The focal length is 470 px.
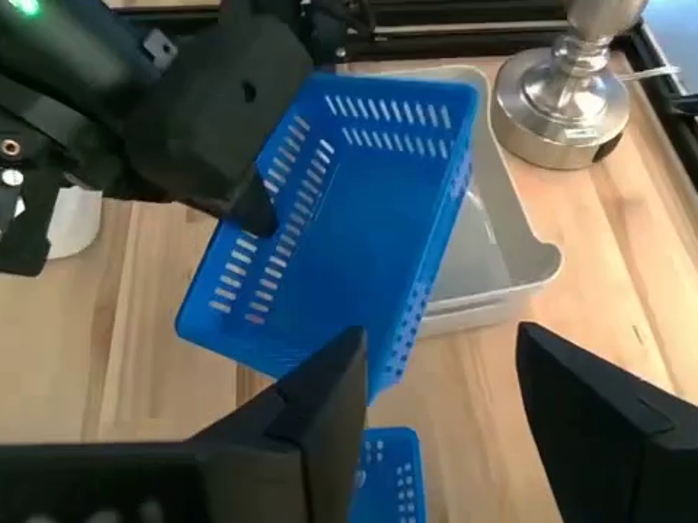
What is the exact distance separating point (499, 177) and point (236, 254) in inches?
9.02

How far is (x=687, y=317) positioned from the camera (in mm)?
348

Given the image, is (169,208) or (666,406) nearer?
(666,406)

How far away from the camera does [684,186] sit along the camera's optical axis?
0.41 meters

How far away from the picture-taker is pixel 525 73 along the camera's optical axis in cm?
43.2

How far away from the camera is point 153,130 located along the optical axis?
17.3cm

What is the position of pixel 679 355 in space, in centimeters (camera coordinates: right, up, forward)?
(25.3, -7.2, 33.3)

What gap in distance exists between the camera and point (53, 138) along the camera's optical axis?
18.4 centimetres

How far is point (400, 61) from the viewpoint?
19.64 inches

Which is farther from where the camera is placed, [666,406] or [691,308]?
[691,308]

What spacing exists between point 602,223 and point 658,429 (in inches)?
15.28

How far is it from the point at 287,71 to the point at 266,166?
77 mm

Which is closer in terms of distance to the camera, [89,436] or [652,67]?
[89,436]

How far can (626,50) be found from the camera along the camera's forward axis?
486 millimetres

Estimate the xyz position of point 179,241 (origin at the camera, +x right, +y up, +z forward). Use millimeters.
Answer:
(-137, 16, 401)

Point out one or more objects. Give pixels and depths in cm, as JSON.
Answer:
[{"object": "pale grey basket", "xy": [511, 262], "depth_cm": 37.3}]

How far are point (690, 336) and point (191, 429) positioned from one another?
376mm

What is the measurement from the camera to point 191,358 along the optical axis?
0.35 meters
